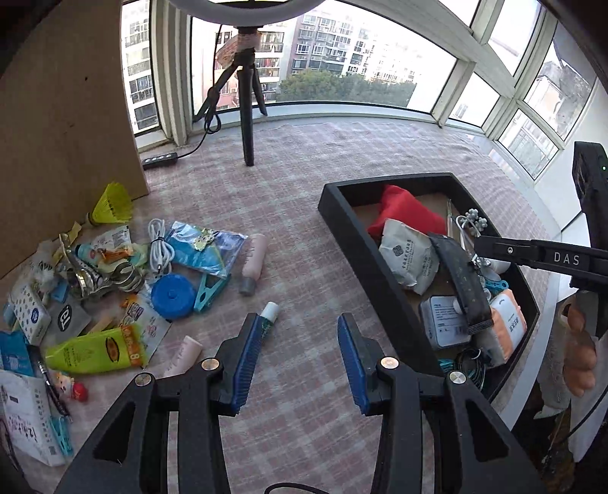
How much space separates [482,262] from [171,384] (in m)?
0.386

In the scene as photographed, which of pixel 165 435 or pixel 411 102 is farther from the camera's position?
pixel 411 102

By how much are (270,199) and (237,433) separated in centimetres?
28.8

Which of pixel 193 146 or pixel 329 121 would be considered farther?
pixel 329 121

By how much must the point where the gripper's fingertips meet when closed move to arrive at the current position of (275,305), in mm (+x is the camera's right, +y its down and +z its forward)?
(-25, 12, 98)

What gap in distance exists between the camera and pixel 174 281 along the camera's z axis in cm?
21.8

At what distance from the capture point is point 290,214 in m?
0.309

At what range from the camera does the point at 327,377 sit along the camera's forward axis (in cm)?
21.2

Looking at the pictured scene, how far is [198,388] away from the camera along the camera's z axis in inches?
2.43

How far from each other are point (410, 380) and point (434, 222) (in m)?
0.295

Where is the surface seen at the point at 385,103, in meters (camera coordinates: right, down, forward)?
(0.260, -0.473, 0.565)

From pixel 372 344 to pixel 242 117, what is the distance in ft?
1.118

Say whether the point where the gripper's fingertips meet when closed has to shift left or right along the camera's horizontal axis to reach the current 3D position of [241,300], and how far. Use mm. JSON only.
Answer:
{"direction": "left", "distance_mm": 62}

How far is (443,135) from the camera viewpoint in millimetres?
638

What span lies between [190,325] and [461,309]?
0.298 metres

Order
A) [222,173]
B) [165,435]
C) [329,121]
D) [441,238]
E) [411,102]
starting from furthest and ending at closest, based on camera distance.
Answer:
[411,102]
[329,121]
[222,173]
[441,238]
[165,435]

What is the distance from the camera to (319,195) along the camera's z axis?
1.106ft

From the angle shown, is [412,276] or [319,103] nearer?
[412,276]

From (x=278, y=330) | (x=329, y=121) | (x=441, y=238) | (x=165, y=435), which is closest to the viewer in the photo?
(x=165, y=435)

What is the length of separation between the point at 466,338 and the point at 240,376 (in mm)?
285

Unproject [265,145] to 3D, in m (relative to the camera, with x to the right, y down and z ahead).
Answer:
(-0.062, -0.203, 0.384)

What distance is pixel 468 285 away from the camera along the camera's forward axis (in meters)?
0.232

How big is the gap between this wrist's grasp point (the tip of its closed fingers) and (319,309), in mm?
122

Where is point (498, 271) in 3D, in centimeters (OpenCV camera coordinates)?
(33.2, 2.2, 28.7)

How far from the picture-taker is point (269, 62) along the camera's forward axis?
35.0cm

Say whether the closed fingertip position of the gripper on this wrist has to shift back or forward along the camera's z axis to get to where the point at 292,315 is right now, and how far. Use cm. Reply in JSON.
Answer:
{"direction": "forward", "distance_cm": 10.9}

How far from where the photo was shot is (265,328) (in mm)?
215
